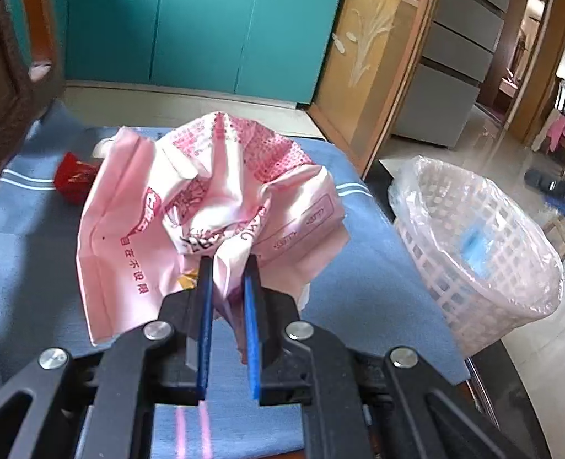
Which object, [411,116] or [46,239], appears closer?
[46,239]

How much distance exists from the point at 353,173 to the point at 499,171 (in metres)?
2.360

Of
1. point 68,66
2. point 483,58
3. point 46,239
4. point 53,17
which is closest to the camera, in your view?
point 46,239

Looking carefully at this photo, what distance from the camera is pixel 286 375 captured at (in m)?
0.073

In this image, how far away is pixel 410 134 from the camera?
6.155ft

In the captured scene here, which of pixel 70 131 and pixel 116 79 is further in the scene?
pixel 116 79

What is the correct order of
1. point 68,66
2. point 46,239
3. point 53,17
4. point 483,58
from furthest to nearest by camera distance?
point 483,58 > point 68,66 > point 53,17 > point 46,239

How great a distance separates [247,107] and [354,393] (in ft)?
5.509

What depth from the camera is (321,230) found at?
0.145 metres

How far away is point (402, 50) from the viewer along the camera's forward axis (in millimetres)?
1061

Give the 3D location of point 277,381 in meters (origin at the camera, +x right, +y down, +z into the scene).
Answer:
(0.000, 0.034, 0.070)

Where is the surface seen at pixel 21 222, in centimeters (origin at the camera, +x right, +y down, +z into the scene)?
(-23.5, 0.1, 24.3)

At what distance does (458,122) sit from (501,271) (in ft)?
5.893

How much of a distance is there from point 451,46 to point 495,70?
10.022 feet

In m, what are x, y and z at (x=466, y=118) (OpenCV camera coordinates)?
(1.241, -0.664, 1.910)

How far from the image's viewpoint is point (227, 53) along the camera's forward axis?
56.02 inches

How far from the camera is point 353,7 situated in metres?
1.316

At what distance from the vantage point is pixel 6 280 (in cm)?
20.0

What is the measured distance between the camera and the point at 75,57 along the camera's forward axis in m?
1.190

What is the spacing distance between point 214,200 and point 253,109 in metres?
1.598

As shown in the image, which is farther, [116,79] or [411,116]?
[411,116]

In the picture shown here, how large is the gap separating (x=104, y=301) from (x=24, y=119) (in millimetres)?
249

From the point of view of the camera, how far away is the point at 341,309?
285 mm
